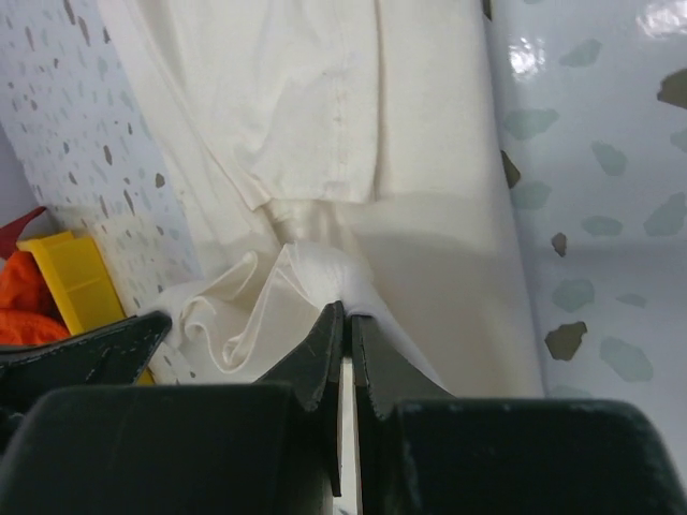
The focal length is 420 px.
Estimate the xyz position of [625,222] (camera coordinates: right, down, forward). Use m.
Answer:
(0.086, -0.013, 0.131)

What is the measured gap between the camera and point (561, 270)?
15.0 centimetres

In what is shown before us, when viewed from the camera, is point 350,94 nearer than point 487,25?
No

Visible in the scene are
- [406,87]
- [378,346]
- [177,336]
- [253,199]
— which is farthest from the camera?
[177,336]

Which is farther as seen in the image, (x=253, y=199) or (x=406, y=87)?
(x=253, y=199)

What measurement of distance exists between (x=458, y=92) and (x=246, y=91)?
113 mm

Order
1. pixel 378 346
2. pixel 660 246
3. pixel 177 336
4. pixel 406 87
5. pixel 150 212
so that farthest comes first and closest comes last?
pixel 150 212, pixel 177 336, pixel 406 87, pixel 660 246, pixel 378 346

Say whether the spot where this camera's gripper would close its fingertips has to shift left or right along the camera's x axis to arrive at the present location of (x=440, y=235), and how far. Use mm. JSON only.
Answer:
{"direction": "right", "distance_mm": 37}

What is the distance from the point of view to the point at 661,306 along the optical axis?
0.133 meters

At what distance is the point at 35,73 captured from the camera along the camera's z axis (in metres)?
0.421

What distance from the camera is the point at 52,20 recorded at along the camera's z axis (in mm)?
349

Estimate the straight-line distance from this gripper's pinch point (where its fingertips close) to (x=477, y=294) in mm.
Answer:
56

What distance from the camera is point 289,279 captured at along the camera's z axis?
176 mm

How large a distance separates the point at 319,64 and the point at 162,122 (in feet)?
0.468

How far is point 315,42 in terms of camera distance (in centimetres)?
17.4

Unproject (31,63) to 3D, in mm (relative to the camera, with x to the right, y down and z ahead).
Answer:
(-320, -200, 417)

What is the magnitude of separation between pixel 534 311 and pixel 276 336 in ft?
0.355

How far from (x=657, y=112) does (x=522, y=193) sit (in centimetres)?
4.5

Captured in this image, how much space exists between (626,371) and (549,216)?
0.062m

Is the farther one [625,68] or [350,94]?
[350,94]

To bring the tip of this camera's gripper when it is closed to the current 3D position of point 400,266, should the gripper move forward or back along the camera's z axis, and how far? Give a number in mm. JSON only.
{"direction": "forward", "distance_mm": 40}

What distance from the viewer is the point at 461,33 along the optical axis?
138 mm

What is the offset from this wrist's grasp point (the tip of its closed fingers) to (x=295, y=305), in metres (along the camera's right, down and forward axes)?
(-0.023, 0.000, 0.035)

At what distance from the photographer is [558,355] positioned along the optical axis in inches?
6.43

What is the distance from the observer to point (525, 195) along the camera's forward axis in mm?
149

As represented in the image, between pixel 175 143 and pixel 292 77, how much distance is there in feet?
0.387

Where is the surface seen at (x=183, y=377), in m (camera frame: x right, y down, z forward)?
(-0.191, 0.127, 0.474)
